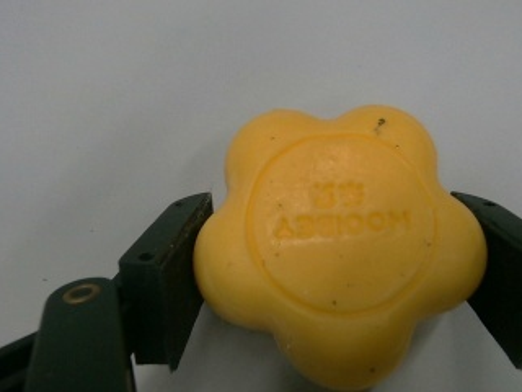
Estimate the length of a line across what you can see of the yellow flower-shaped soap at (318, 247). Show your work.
True size ≈ 5.1 cm
Opposite edges: (240, 324), (429, 139)
Size in the image = √((429 - 240)² + (324 - 139)²) = 264 px
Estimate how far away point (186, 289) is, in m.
0.075
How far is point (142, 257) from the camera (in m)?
0.067
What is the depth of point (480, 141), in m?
0.115
